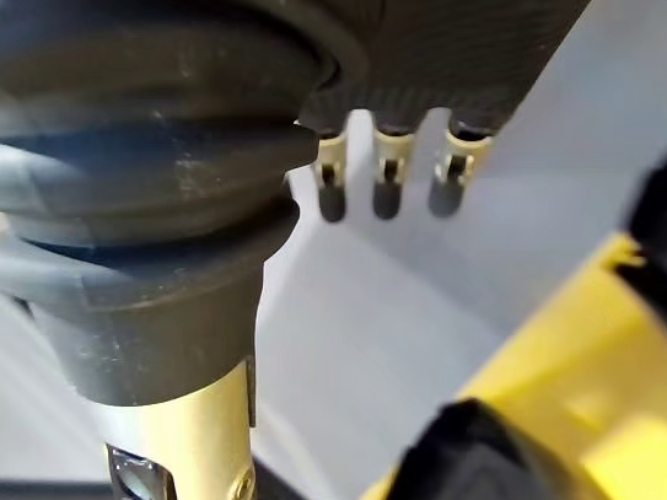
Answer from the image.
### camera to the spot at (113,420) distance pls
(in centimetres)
Approximately 7.5 cm.

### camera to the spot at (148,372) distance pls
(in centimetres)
Approximately 7.0 cm.

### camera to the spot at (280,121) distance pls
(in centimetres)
Approximately 6.6 cm.

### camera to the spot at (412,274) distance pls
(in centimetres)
Approximately 70.9 cm.

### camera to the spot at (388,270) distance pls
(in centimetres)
Approximately 72.1 cm.

